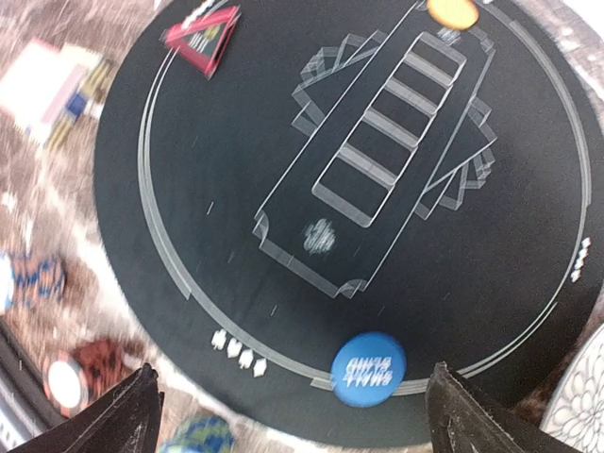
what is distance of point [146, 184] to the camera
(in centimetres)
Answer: around 21.9 cm
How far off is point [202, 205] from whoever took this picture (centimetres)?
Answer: around 21.5 cm
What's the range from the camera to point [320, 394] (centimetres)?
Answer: around 19.3 cm
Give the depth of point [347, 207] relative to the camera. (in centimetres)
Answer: around 21.3 cm
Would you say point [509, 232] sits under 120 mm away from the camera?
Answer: no
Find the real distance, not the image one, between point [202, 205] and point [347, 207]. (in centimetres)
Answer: around 9.8 cm
